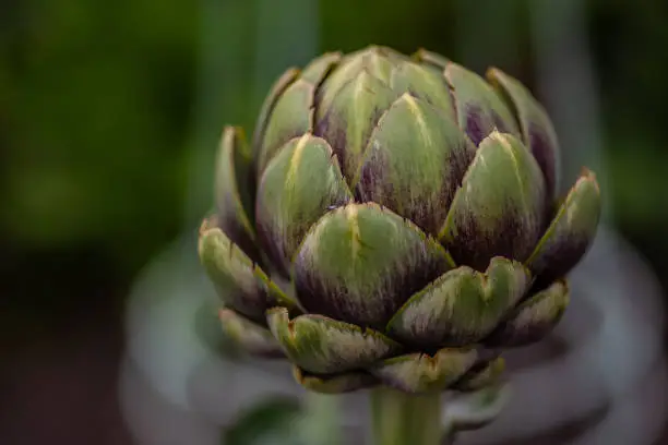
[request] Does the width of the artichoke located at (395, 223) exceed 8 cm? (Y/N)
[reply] Y.
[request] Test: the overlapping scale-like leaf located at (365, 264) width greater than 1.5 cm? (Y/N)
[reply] Y.
